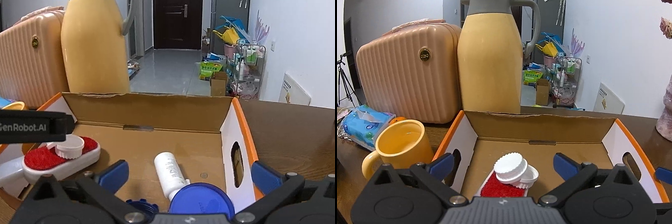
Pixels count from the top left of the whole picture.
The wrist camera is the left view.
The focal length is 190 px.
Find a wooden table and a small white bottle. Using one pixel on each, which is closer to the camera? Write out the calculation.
Wooden table: at (304, 149), depth ~ 28.9 cm
Small white bottle: at (170, 170), depth ~ 21.4 cm
Comparison: 21.4 < 28.9
Closer to the camera: small white bottle
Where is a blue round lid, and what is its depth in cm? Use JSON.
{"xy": [202, 200], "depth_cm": 17.1}
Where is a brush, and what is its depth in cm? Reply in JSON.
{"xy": [62, 158], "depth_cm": 18.4}
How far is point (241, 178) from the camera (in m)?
0.192
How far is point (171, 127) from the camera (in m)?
0.326
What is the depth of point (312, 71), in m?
0.874
